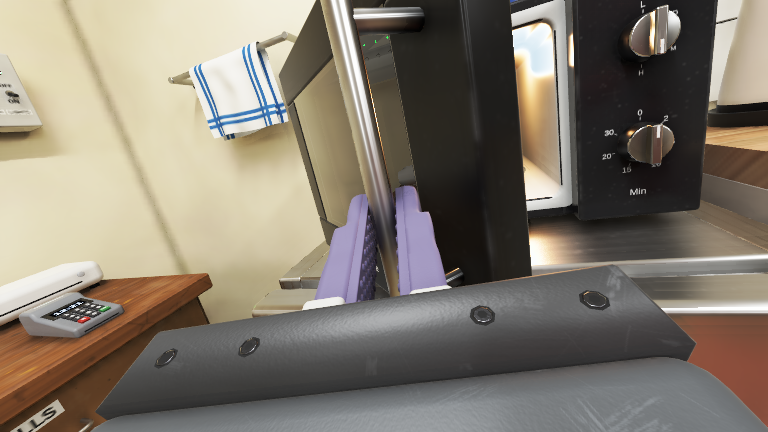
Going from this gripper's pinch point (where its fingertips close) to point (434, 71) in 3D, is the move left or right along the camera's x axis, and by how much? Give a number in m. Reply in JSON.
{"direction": "right", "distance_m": 0.022}

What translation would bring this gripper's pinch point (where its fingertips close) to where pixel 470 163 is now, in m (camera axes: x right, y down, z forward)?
(0.037, -0.019, -0.024)

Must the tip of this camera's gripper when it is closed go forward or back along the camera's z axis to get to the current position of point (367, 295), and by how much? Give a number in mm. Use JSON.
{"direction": "back", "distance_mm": 54}

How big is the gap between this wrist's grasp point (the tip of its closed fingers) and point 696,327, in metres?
0.26

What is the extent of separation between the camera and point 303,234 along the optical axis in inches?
40.60

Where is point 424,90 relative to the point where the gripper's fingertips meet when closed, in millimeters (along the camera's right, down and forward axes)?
(18, -56, -12)

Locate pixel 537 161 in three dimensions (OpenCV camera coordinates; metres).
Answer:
(0.258, -0.092, 0.483)

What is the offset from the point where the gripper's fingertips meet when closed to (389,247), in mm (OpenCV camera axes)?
(1, 20, -19)

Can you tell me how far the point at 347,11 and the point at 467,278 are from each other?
0.14 m

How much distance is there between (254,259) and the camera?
3.739 feet

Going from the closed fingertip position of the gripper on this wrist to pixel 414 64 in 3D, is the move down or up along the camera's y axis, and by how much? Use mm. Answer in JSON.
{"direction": "up", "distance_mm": 69}

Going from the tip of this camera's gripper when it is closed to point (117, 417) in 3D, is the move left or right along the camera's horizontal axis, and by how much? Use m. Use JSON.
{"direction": "left", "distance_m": 0.054}

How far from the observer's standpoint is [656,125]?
0.27 m

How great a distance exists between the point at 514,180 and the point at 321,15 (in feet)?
0.62

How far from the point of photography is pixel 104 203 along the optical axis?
1045 millimetres

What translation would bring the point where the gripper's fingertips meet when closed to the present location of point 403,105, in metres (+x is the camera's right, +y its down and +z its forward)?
(0.009, -0.056, 0.007)

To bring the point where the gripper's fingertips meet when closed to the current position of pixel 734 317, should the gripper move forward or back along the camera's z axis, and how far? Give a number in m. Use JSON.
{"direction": "forward", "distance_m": 0.053}

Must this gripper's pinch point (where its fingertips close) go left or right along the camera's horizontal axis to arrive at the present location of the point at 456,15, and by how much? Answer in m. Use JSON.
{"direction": "right", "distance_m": 0.027}

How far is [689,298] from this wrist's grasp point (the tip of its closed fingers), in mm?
249

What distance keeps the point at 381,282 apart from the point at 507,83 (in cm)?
21.0
